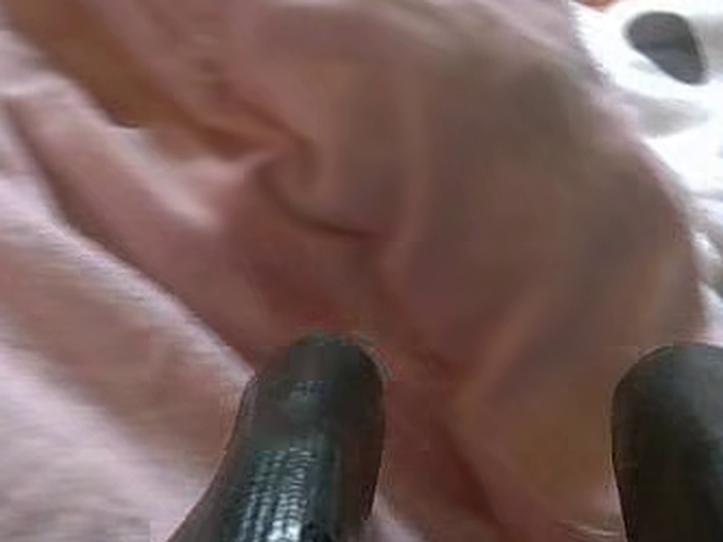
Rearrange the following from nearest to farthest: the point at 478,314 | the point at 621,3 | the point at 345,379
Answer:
the point at 345,379 → the point at 478,314 → the point at 621,3

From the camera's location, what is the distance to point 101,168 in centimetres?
12.7

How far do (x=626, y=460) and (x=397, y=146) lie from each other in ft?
0.17

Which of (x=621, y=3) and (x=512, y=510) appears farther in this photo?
(x=621, y=3)

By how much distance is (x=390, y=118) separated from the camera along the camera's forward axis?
0.12m

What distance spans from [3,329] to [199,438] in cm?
2.5

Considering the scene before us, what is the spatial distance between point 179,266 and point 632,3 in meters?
0.15

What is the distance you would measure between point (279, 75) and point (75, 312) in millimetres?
41

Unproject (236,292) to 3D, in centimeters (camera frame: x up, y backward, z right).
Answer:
(-0.3, -12.0, -1.7)

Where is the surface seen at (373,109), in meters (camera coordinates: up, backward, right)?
(0.021, -0.118, 0.002)

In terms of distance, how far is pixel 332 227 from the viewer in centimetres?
12.1

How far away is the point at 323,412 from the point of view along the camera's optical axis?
90 mm

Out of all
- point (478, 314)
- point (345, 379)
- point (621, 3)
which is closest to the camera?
point (345, 379)

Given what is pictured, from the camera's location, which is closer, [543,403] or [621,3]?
[543,403]

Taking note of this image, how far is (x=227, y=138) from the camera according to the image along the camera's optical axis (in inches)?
4.92

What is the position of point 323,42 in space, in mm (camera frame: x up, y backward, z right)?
(30, -118, -5)

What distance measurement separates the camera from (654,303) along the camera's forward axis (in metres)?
0.12

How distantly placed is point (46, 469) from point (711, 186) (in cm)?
12.8

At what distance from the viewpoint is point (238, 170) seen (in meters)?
0.12

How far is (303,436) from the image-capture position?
0.276 ft

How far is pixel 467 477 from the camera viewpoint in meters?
0.12

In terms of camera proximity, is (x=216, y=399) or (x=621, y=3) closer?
(x=216, y=399)

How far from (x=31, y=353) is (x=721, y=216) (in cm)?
11.9
